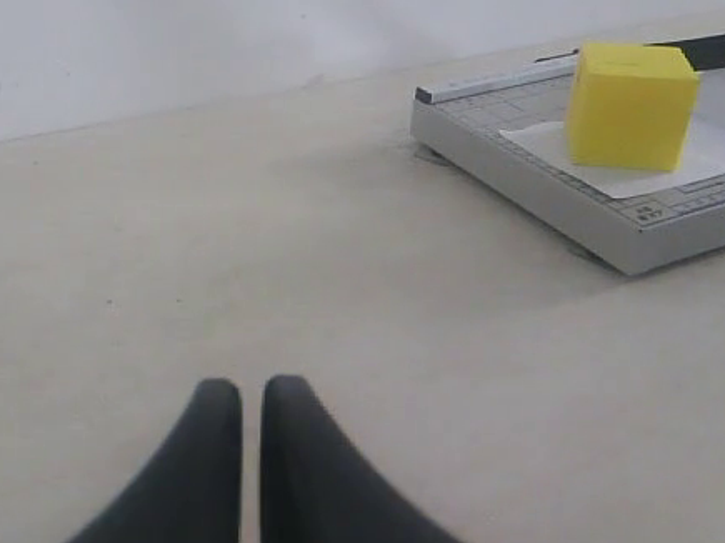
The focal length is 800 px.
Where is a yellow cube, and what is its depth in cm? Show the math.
Location: (632, 90)
Edge pixels: (627, 168), (636, 45)
Apparent size = sqrt((636 - 627)**2 + (168 - 45)**2) = 123 px
Actual size ~ 8.1 cm
Distance = focal length * actual size / apparent size = 800 * 8.1 / 123 = 52.7 cm
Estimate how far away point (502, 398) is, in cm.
38.8
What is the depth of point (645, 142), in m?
0.496
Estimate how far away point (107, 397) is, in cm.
39.3
